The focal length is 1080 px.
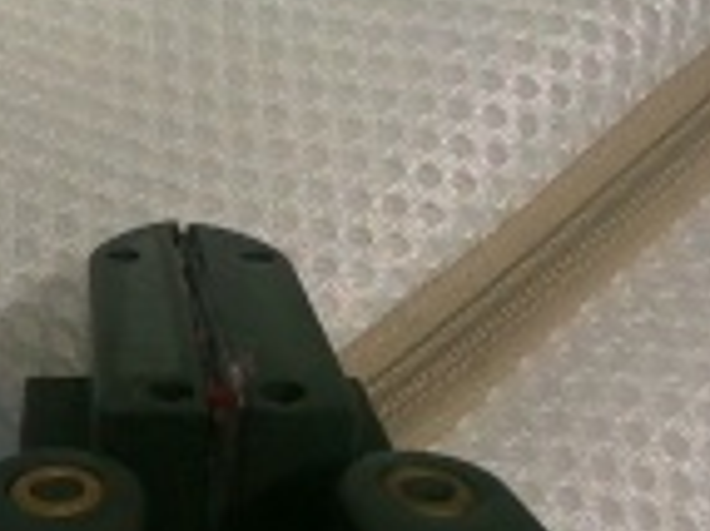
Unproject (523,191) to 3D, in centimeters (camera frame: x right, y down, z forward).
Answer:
(1.7, -0.8, 12.4)

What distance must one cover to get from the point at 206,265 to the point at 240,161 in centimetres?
3.7

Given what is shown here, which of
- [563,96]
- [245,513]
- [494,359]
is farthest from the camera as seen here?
[563,96]

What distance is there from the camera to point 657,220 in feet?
0.43

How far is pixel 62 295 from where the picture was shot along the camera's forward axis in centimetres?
10.0

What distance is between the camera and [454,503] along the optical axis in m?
0.07

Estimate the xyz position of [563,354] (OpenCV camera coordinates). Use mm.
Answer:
(20, 9, 118)

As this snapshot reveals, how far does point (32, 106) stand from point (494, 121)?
52mm

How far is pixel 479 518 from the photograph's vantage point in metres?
0.07

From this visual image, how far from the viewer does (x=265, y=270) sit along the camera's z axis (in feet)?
0.31

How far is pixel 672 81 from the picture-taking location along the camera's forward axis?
0.473ft

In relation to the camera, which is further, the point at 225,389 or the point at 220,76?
the point at 220,76

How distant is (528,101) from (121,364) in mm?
70

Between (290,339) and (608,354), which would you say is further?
(608,354)

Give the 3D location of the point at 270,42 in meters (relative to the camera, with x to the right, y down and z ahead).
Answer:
(-0.011, -0.028, 0.136)

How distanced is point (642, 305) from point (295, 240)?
3.9cm

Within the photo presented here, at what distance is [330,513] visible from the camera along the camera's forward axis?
74mm

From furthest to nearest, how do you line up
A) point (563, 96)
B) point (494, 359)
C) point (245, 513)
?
1. point (563, 96)
2. point (494, 359)
3. point (245, 513)

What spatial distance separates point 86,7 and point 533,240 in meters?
0.06

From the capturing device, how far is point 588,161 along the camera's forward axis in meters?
0.13

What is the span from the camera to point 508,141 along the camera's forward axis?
0.13m

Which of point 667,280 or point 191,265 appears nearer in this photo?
point 191,265

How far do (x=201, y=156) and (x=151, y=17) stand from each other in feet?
0.07
